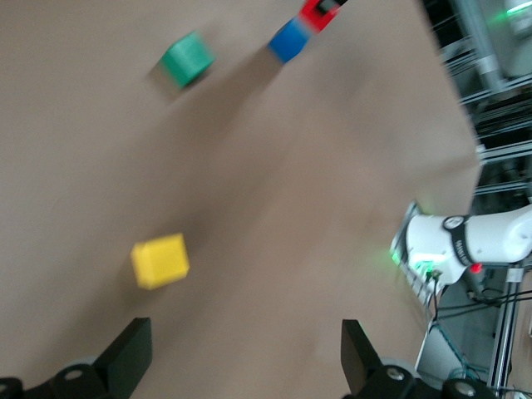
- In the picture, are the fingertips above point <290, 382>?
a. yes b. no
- a.
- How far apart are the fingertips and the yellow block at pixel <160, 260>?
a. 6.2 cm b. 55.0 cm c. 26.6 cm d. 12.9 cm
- c.
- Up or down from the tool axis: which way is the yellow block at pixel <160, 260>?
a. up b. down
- b.
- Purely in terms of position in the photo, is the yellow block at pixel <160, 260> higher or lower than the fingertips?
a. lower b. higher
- b.
